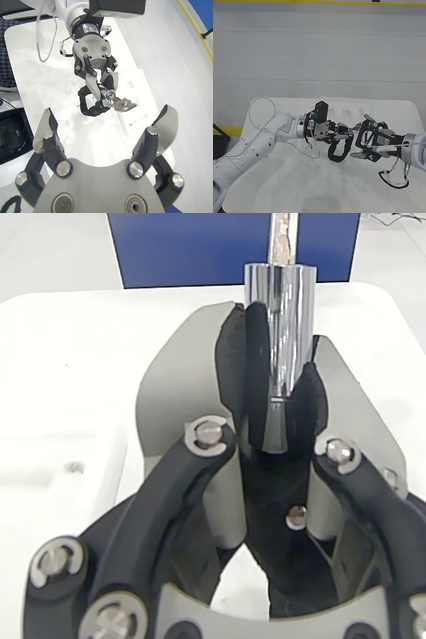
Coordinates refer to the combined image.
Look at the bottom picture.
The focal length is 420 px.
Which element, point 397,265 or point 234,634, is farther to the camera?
point 397,265

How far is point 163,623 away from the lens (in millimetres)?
70

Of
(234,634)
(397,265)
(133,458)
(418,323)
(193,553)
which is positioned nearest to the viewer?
(234,634)

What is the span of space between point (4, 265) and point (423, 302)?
1834 millimetres

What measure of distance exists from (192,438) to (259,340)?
0.036 m

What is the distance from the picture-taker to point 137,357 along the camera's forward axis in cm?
55.3

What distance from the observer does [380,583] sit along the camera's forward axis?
2.85 inches

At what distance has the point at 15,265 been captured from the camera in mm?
1881

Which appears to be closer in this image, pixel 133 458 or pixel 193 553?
pixel 193 553

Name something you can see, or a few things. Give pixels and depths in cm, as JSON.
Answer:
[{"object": "chrome lock cylinder", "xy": [281, 316], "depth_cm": 10.7}]

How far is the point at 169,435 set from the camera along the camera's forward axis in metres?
0.095

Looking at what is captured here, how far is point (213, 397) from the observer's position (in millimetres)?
95

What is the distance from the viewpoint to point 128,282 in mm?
740

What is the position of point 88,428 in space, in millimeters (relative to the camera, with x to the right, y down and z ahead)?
(-118, 2, 430)

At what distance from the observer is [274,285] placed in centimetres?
10.7

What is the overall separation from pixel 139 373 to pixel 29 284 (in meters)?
1.504

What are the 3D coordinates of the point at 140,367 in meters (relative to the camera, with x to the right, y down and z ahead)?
(-0.090, -0.073, 0.542)
